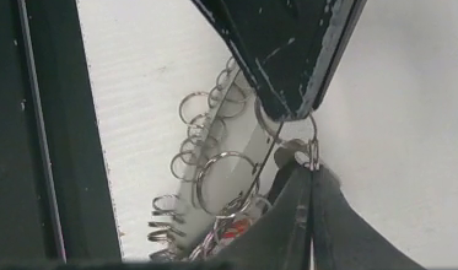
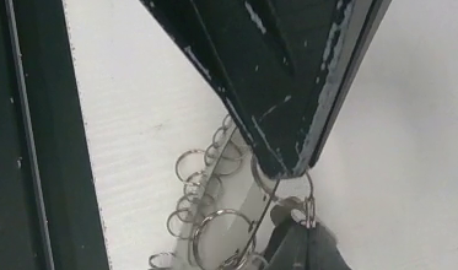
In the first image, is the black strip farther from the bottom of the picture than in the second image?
Yes.
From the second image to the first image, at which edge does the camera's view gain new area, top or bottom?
Bottom.
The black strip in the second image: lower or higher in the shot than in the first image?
Lower.
